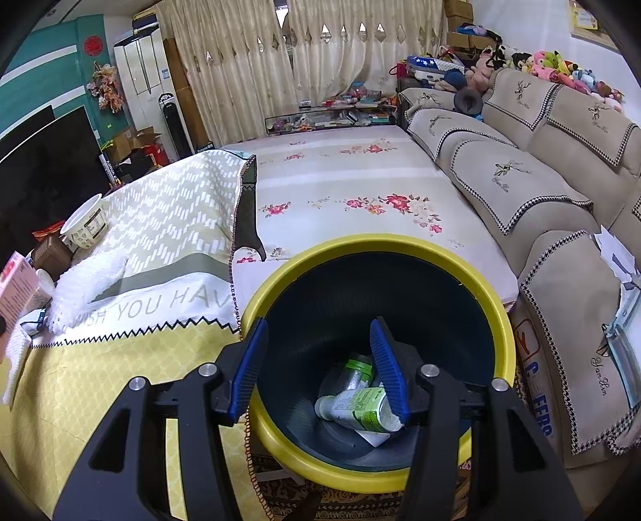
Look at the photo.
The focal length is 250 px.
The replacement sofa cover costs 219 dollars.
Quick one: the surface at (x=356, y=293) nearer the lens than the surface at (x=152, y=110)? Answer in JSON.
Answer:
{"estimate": true}
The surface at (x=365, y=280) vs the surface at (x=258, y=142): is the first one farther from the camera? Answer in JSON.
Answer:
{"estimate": false}
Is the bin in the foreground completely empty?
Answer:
No, it contains some items.
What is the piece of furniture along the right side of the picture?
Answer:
A beige sofa.
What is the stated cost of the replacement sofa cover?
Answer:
219 dollars.
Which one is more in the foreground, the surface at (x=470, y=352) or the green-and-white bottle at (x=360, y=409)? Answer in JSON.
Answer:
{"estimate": "surface at (x=470, y=352)"}
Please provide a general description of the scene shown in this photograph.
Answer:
The photograph shows a cluttered living space with a large surface covered in patterned fabrics beside a beige sofa with embroidered covers. In the foreground, two dark gripper fingers with blue pads extend over a black bin with a yellow rim that holds a few discarded items. Patterned curtains hang at the back of the room, and plush toys are gathered along the top of the sofa.
